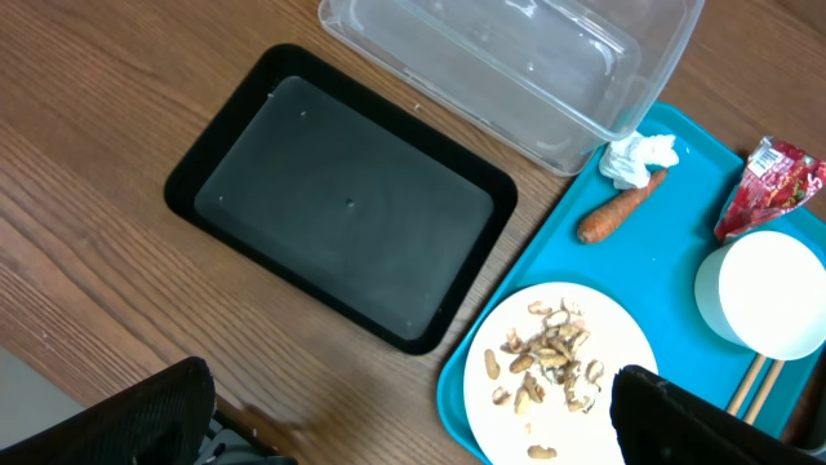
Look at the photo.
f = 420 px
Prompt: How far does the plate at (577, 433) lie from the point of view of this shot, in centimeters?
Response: 38 cm

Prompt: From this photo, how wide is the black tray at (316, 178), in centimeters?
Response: 19 cm

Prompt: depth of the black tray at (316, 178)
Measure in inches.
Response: 16 in

